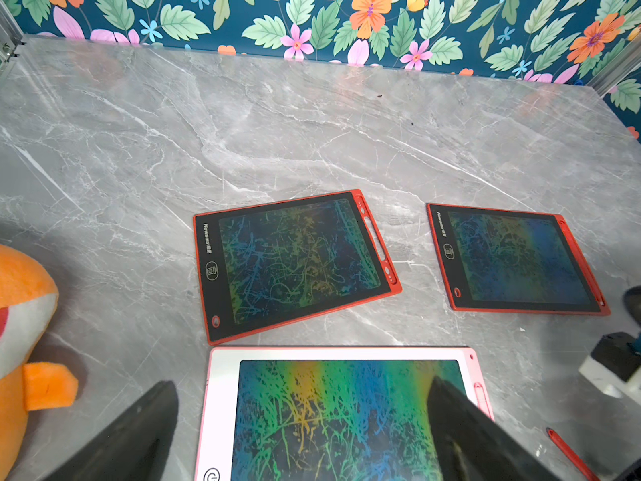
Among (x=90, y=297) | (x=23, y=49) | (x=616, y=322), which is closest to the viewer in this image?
(x=90, y=297)

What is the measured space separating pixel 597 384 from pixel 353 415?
9.18 inches

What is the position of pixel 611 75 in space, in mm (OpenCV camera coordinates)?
(645, -343, 618)

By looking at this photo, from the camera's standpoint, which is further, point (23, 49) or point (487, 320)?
point (23, 49)

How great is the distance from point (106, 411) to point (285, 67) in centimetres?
51.0

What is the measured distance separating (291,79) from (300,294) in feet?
1.19

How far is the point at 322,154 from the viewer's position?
15.80 inches

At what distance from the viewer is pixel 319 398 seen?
256mm

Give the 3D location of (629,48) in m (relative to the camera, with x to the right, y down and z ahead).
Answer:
(0.649, -0.378, 0.588)

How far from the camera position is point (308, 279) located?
307mm

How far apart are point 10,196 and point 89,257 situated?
0.414 ft

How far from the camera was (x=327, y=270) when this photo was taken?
0.32 meters

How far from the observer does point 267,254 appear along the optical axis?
1.021 feet

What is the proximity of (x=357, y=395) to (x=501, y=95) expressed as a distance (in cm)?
61.5

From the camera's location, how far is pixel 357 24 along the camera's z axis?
48.1 cm

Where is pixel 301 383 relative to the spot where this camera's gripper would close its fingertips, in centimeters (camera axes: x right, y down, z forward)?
(-1.6, 7.9, 16.3)

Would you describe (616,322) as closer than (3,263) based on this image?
No

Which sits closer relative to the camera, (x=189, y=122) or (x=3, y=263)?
(x=3, y=263)

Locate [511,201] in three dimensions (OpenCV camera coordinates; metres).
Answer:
(0.294, -0.057, 0.424)

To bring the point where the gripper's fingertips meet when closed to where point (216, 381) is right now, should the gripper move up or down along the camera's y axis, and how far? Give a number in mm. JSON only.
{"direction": "down", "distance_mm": 72}

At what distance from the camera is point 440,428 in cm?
8.9

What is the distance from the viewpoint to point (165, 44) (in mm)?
459

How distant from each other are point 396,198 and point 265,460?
32.0cm

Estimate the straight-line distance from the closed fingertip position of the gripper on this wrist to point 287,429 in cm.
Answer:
18.3

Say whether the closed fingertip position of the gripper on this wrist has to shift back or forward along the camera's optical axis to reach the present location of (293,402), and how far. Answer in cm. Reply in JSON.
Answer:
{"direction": "forward", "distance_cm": 15.5}

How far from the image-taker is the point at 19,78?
37.2 cm

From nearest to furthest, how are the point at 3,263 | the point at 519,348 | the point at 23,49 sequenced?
the point at 3,263
the point at 519,348
the point at 23,49
